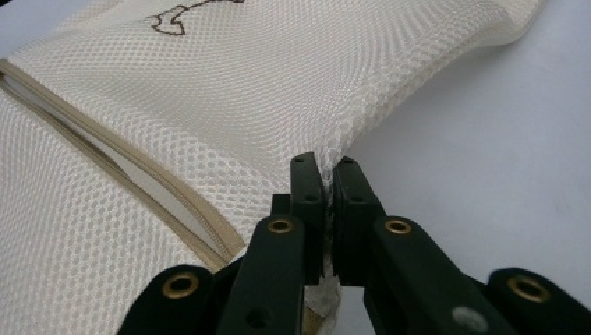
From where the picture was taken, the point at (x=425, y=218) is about 15.2 cm away.
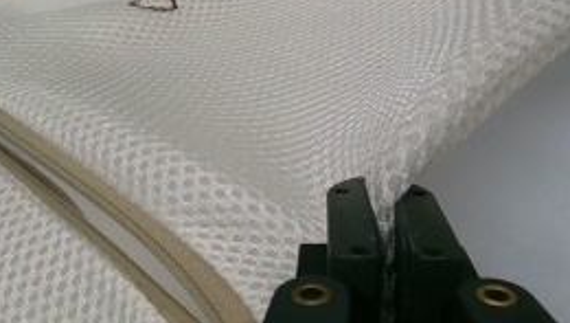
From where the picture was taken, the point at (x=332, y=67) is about 19.2 cm away.
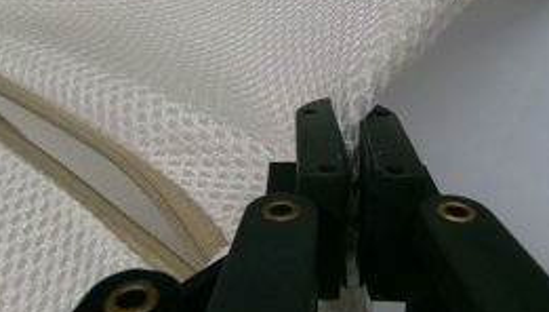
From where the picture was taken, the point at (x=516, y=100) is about 18.4 cm away.
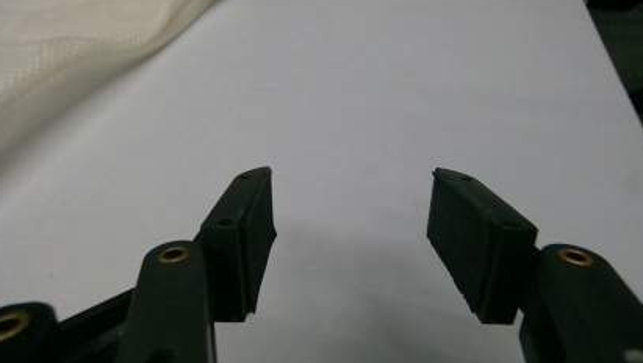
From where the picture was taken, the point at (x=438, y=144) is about 18.1 cm away.
